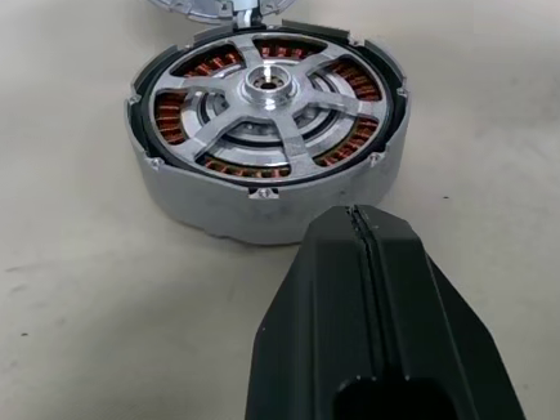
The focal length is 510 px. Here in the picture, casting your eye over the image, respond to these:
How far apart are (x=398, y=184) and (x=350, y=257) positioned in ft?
0.339

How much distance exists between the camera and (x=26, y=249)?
15.5 cm

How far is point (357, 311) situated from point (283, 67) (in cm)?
11.9

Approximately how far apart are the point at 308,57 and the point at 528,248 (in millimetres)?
96

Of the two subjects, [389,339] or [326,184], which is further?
[326,184]

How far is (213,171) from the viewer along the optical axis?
141 millimetres

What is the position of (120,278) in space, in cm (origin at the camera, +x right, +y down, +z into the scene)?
(-4.5, 1.9, 14.7)

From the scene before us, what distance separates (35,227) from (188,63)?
72mm

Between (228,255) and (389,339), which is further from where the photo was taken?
(228,255)

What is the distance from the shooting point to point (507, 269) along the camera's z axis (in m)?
0.144

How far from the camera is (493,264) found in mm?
146

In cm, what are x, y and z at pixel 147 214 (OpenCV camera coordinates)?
(-4.2, 0.1, 16.4)

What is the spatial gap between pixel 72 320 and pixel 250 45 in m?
0.106

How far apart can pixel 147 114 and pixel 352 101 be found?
0.064 meters

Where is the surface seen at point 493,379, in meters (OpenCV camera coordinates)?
(0.025, 0.020, 0.060)

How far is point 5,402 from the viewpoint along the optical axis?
0.125 m

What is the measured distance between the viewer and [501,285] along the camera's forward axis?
142mm

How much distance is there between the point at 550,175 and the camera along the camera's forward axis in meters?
0.166

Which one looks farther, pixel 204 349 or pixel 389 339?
pixel 204 349

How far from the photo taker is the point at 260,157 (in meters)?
0.146

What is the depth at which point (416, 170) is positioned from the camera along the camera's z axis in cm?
17.3
